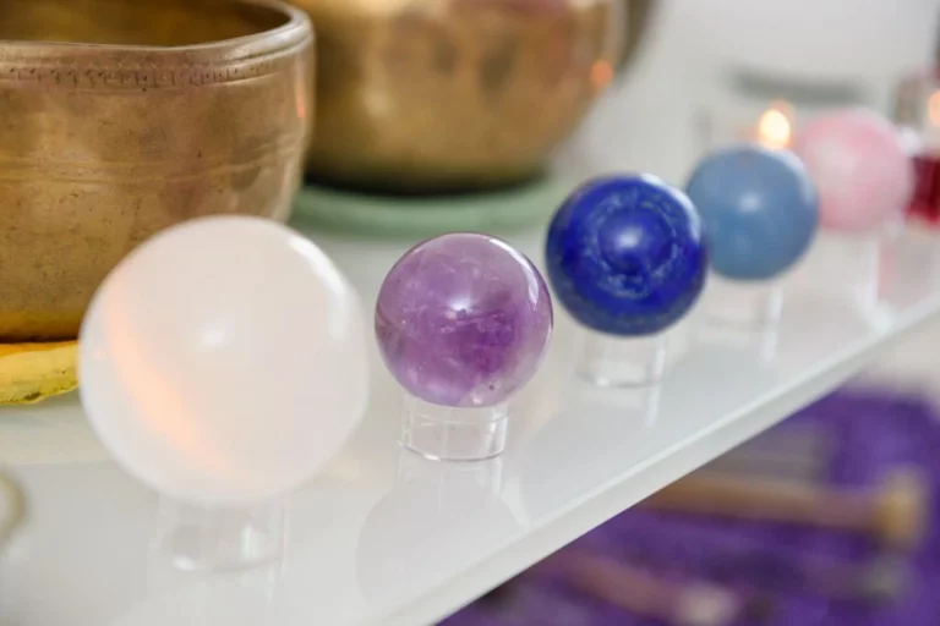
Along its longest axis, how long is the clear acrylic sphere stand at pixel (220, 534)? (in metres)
0.029 m

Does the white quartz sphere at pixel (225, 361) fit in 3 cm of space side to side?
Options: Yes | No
No

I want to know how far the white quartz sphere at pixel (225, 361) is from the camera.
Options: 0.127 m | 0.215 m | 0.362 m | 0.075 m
0.362 m

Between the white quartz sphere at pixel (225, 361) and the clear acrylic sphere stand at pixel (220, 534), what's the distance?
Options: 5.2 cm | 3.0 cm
5.2 cm

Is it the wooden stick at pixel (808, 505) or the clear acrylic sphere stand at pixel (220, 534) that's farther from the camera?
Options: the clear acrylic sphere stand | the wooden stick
the wooden stick

